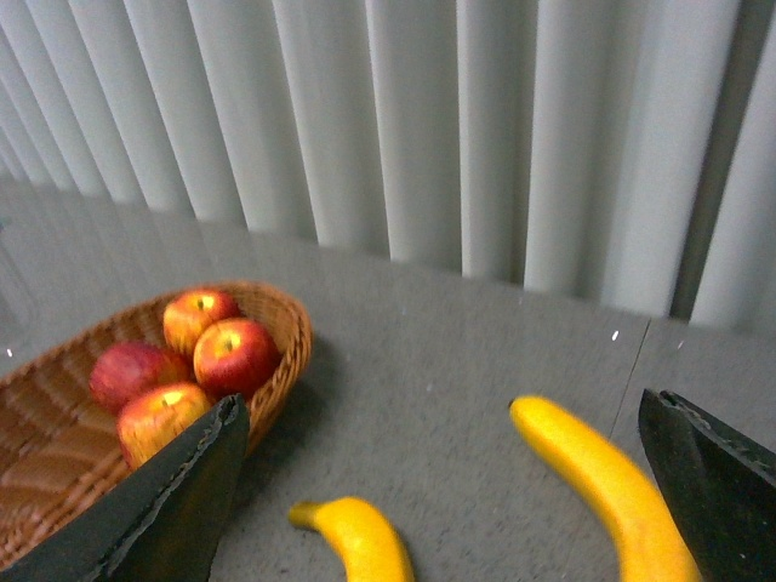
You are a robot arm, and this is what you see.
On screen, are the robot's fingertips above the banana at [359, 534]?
Yes
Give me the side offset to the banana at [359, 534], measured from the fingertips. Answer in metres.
0.026 m to the left
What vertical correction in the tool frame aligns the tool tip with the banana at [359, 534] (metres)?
0.204 m down
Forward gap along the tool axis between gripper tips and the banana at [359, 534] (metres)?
Approx. 0.107 m
